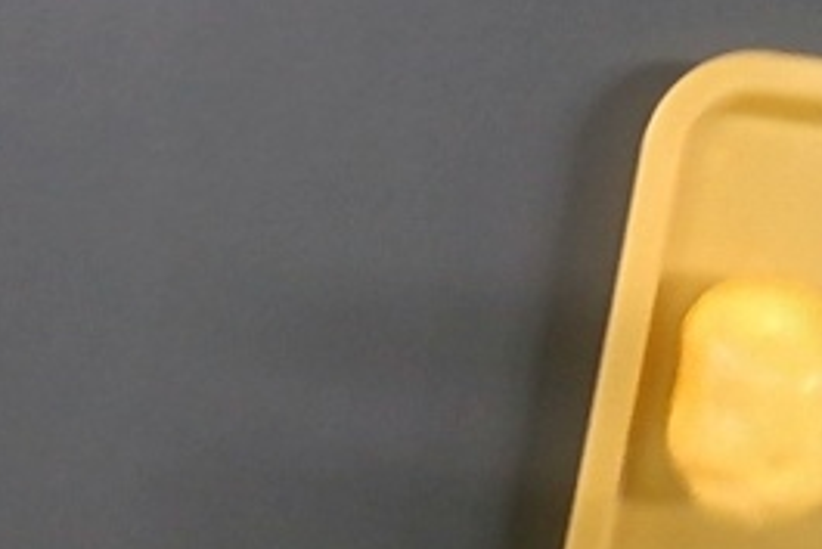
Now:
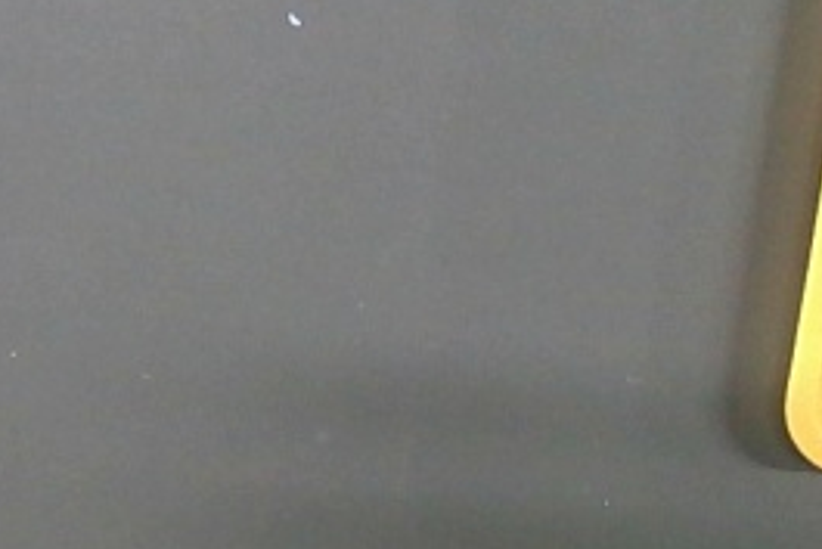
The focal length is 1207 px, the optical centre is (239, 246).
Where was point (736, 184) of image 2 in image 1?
[509, 357]
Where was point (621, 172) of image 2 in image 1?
[370, 335]
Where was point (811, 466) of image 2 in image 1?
out of view
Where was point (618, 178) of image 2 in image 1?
[366, 342]
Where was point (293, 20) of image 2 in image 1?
out of view
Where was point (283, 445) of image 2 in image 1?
out of view
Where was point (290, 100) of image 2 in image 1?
out of view
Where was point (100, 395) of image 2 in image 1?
out of view
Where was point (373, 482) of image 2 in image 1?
out of view
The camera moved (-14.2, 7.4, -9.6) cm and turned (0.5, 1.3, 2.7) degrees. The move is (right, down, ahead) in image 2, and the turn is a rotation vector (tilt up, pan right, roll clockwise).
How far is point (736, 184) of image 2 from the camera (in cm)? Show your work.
Match in image 1: (509, 357)
Lens distortion: small
Corrected for the turn = (509, 357) rotated by (-0.5, -1.3, -2.7) degrees = (486, 355)
Shift in x = 486 − 736 = -250 px
Pixels from centre = 486 − 239 = 247 px
Depth = (focal length × move right − pixels from centre × move ahead) / shift = (1207 × (-14.2) − 247 × (-9.6)) / (-250) = (-17139.4 − (-2371.2)) / (-250) = -14768.2 / (-250) = 59.1 cm
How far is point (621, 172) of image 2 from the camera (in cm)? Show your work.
Match in image 1: (370, 335)
Lens distortion: small
Corrected for the turn = (370, 335) rotated by (-0.5, -1.3, -2.7) degrees = (347, 340)
Shift in x = 347 − 621 = -274 px
Pixels from centre = 347 − 239 = 108 px
Depth = (focal length × move right − pixels from centre × move ahead) / shift = (1207 × (-14.2) − 108 × (-9.6)) / (-274) = (-17139.4 − (-1036.8)) / (-274) = -16102.6 / (-274) = 58.8 cm
